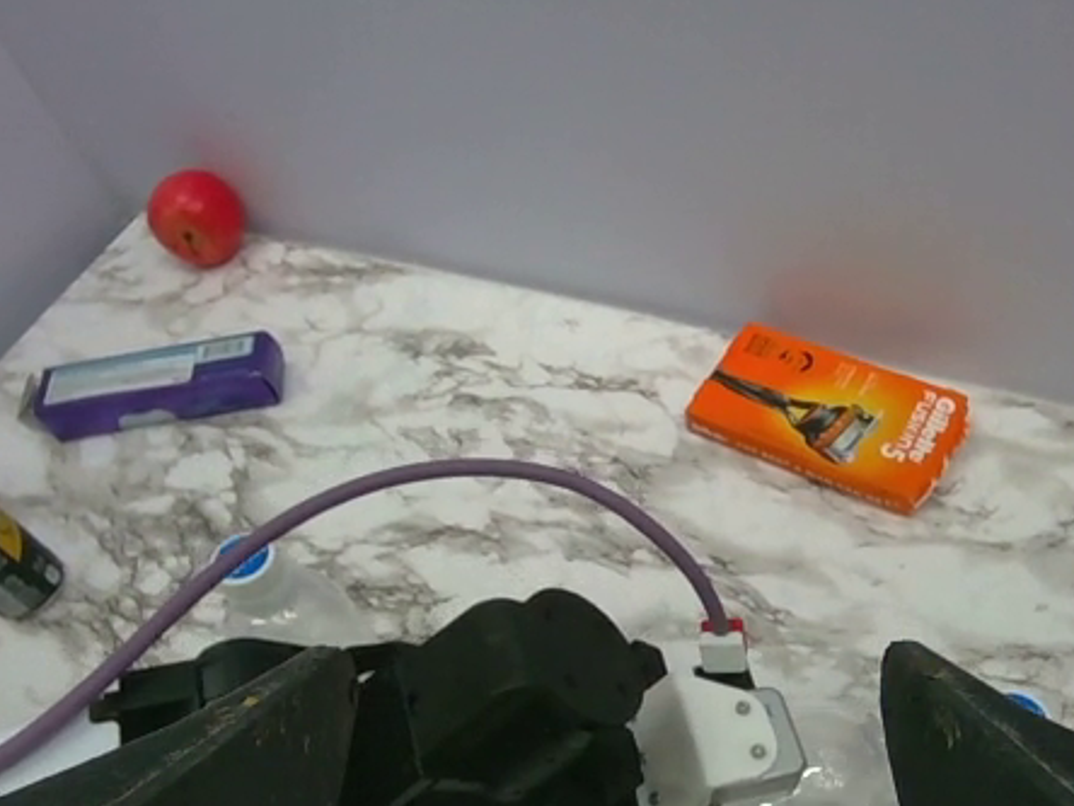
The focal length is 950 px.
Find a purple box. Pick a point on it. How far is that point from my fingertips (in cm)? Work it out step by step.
Where the fingertips would meet: at (613, 666), depth ~ 14.9 cm
Purple box: at (197, 378), depth ~ 73.8 cm
Forward = object depth - fingertip depth = 73.8 - 14.9 = 58.9 cm
Right of the fingertips ~ -35.0 cm
Down from the fingertips ~ -14.6 cm
Total distance = sqrt(forward**2 + right**2 + down**2) = sqrt(58.9**2 + (-35.0)**2 + (-14.6)**2) = 70.1 cm
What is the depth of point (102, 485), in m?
0.741
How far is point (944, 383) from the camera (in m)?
0.710
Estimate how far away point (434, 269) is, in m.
0.834
